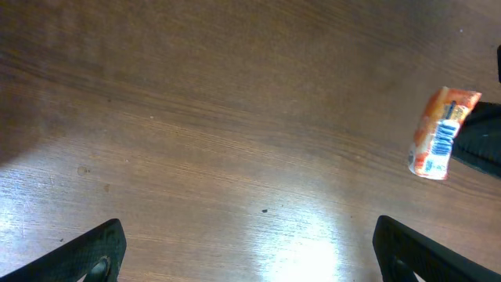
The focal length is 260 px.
* **sideways offset of the small orange pack at x=452, y=102 from fingertips:** 16.0 centimeters right
* **gripper advance to level with the small orange pack at x=452, y=102:** 12.2 centimeters
* **Image vertical correction to aim the fingers at the small orange pack at x=452, y=102:** up
